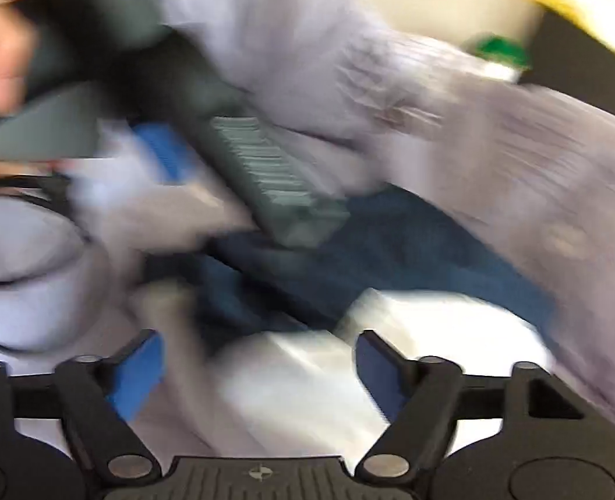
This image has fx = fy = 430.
1. I'm checking: point (176, 80) further than 70 mm from the camera? Write 1 for yes and 0 for no.
1
2. I need the actual distance from point (475, 48) to point (303, 210), not the on-screen one.
approx. 1998 mm
3. Please tell me the depth of point (576, 289) as seen from the camera.
approx. 408 mm
4. Let me check the distance from point (80, 394) to point (300, 186).
approx. 103 mm
5. How far away from the viewer does point (303, 210) sit?
approx. 153 mm
6. Depth of point (80, 394) from the viewer?
approx. 73 mm
